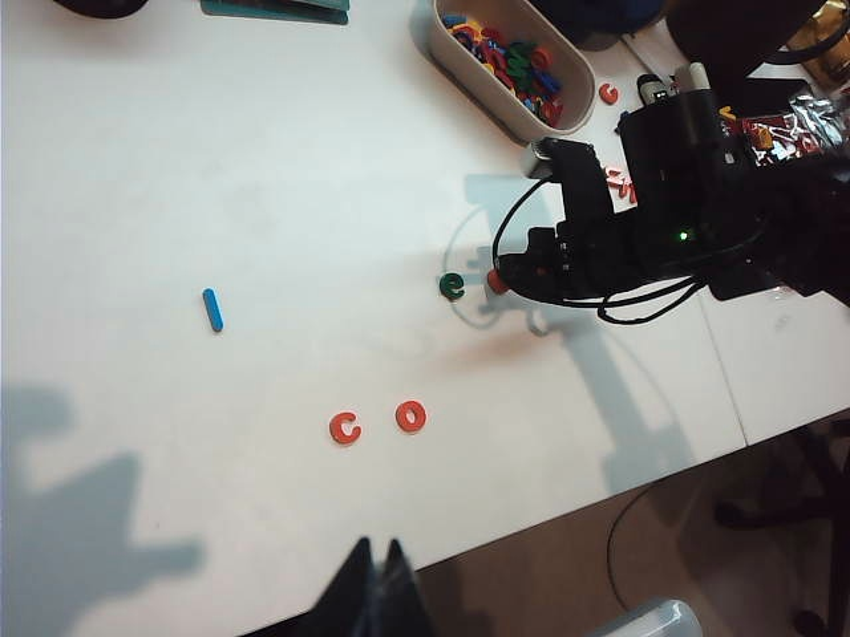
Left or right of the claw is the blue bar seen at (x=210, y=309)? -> left
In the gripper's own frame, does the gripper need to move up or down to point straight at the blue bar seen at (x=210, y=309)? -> down
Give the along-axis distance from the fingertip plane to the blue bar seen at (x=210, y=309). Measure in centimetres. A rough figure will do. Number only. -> 32
